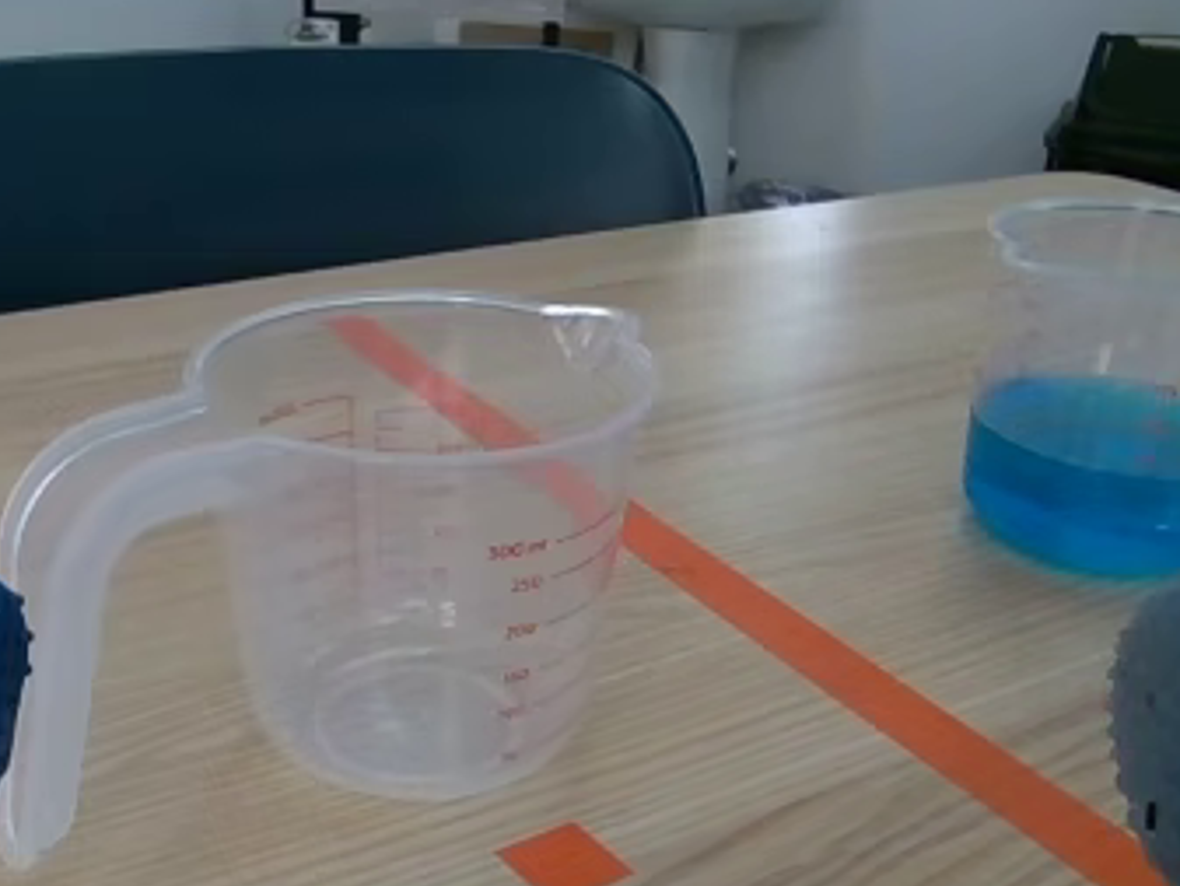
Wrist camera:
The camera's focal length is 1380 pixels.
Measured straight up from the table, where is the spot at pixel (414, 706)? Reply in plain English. Its height is 2.7 centimeters.
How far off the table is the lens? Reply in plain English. It's 18.6 centimeters up.
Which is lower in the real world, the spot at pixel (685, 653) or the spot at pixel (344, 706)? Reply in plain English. It's the spot at pixel (685, 653).
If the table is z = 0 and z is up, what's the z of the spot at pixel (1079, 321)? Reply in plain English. Its height is 7.2 centimeters.
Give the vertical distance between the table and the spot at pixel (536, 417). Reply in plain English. Its height is 6.4 centimeters.
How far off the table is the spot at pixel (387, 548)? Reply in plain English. It's 6.8 centimeters up.
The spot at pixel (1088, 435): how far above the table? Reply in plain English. It's 4.1 centimeters up.
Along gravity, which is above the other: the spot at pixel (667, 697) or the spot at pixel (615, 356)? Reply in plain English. The spot at pixel (615, 356) is higher.
